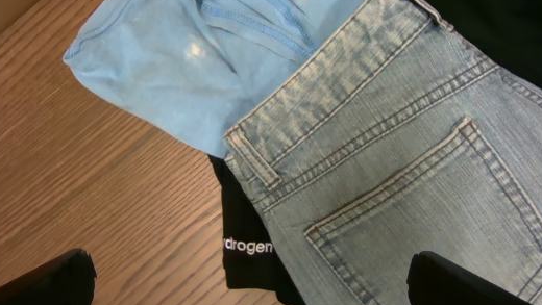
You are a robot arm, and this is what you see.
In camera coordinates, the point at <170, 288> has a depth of 0.277 m.
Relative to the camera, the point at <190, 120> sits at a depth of 0.261 m.
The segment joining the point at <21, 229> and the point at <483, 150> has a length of 0.369 m.
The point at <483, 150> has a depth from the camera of 0.223 m.
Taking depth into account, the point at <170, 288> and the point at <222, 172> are 0.107 m apart.
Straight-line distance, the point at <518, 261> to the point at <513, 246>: 0.011 m.
